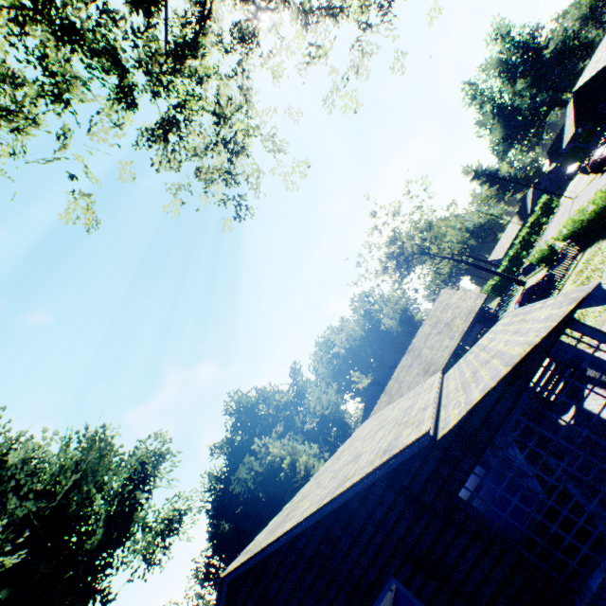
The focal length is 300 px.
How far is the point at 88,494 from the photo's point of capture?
25031 mm

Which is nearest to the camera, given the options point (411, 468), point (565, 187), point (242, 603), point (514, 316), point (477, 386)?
point (411, 468)

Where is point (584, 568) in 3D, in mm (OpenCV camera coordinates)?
(5411, 5102, 5820)

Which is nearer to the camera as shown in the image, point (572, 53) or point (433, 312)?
point (433, 312)

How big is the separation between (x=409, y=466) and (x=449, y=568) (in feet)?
7.29

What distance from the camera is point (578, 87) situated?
108 feet

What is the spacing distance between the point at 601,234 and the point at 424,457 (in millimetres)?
23873

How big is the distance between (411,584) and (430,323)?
592 inches

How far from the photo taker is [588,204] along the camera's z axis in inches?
798

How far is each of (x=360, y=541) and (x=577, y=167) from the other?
248 ft

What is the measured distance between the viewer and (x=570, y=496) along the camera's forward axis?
6934mm

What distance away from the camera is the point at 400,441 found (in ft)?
22.7

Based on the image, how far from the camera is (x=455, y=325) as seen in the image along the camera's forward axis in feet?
52.3

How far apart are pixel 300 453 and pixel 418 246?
103 ft

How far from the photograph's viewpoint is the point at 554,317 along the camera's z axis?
19.1 ft

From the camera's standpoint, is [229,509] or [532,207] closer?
[229,509]

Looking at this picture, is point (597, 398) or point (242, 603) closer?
point (242, 603)

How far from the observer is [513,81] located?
75.4m

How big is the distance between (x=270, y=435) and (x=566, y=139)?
58967mm

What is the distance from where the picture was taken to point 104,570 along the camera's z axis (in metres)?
29.0

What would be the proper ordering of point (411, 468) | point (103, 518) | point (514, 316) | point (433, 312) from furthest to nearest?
point (103, 518), point (433, 312), point (514, 316), point (411, 468)

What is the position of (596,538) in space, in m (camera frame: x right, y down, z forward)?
(5.53, 4.44, 5.72)

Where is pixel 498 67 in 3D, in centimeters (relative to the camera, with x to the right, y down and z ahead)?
(4949, -5955, 7669)
